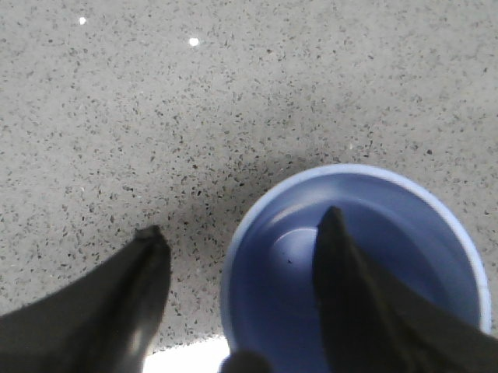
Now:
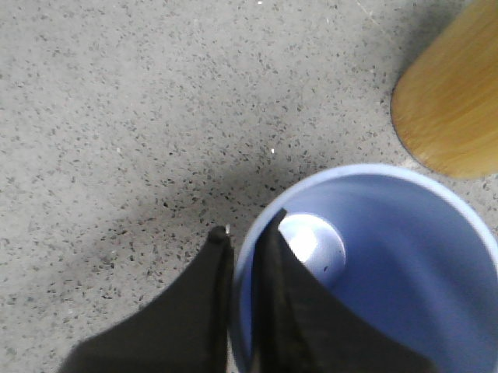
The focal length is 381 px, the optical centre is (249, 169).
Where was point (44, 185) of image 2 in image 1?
[461, 65]
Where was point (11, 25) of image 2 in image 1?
out of view
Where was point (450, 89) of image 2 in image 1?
out of view
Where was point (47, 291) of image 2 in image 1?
[445, 151]
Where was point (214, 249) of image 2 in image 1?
on the gripper
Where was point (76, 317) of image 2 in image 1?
[464, 181]
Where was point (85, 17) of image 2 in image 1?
out of view
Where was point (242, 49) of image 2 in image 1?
out of view
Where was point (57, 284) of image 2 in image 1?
[455, 148]
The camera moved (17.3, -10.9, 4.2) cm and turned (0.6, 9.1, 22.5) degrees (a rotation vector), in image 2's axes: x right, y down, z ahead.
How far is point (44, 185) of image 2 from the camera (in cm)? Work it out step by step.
Match in image 1: (461, 65)
Lens distortion: small
Without the rotation = (461, 65) rotated by (-0.6, -9.1, -22.5) degrees = (338, 18)
Parallax in x = 338 − 44 = 294 px
Pixels from centre = 338 − 249 = 89 px
Depth = (focal length × move right − pixels from centre × move ahead) ÷ parallax = (381 × 17.3 − 89 × 4.2) ÷ 294 = (6591.3 − 373.8) ÷ 294 = 6217.5 ÷ 294 = 21.1 cm
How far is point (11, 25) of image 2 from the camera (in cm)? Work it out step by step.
Match in image 1: out of view, so can't triangulate
Depth ≈ 23.5 cm
